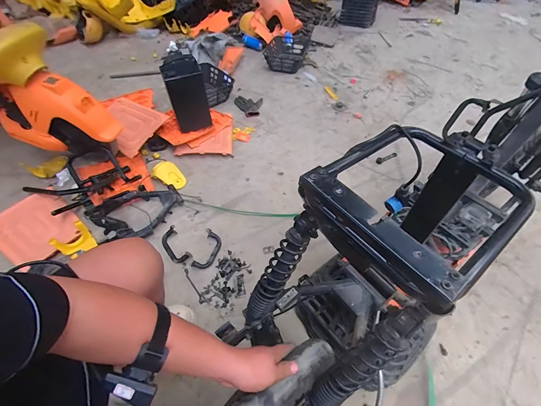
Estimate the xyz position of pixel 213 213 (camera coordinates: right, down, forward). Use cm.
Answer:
(-23.0, 4.1, 113.3)

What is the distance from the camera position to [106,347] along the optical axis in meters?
0.356

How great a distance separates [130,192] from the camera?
1146 mm

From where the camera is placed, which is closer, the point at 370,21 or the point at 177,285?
the point at 177,285

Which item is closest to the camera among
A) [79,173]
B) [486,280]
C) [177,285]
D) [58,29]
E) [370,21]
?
[177,285]

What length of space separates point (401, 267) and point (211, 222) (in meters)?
0.895

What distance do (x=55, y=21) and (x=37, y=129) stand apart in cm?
151.2

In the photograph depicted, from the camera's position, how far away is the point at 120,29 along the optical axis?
204.9cm

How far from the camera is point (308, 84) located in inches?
70.05

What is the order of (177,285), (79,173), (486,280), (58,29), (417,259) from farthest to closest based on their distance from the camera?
(58,29)
(79,173)
(486,280)
(177,285)
(417,259)

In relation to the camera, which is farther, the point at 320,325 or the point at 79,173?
the point at 79,173

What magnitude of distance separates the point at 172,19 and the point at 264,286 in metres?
2.408

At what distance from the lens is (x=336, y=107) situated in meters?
1.596

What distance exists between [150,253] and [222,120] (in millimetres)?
1104

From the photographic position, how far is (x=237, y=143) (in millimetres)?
1398

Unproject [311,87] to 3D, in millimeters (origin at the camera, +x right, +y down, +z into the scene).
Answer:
(254, -718, 1759)

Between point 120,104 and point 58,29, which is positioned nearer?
point 120,104

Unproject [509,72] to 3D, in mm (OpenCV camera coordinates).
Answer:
(1496, -814, 1765)

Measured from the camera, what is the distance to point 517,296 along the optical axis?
0.957 m

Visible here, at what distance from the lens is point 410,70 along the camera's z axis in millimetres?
1901

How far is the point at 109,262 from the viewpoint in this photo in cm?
45.0

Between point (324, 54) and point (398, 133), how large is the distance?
182.9 cm

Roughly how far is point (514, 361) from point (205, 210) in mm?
1110
